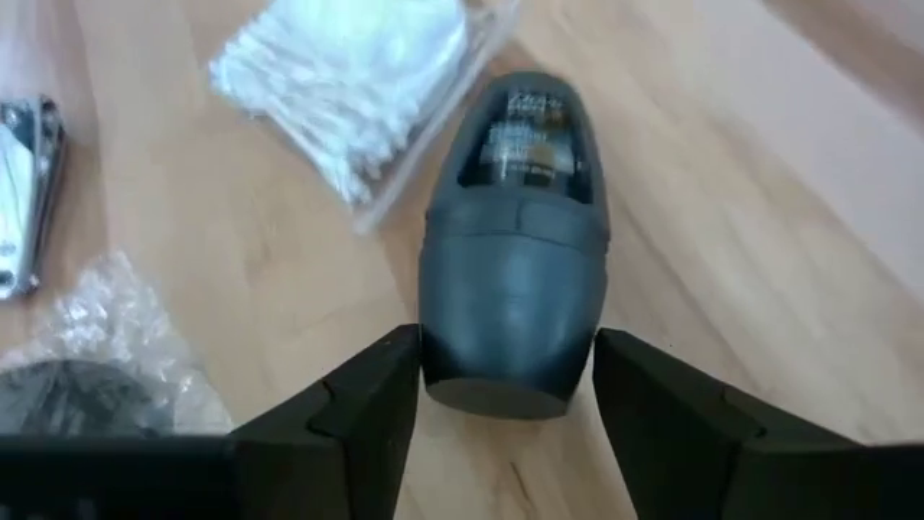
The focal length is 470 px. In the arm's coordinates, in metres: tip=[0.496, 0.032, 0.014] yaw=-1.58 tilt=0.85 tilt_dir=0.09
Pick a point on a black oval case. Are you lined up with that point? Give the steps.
Black oval case: pixel (513, 246)
Spot straight below the gripper: (507, 342)
Error right in the picture ≈ 0.003 m
Error up in the picture ≈ 0.015 m
Picture right, in the arm's axes = (cos(yaw), sin(yaw)) = (cos(-1.58), sin(-1.58)) = (-0.009, -1.000)
Picture up, in the arm's axes = (-sin(yaw), cos(yaw)) = (1.000, -0.009)
Move = error right · picture right + error up · picture up = 0.003 · (-0.009, -1.000) + 0.015 · (1.000, -0.009) = (0.015, -0.003) m
New position = tip + move = (0.496, 0.032) + (0.015, -0.003) = (0.511, 0.029) m
Distance to move = √(0.015² + (-0.003)²) = 0.015 m
Lined up (within 0.02 m)? 0.015 < 0.02, so yes
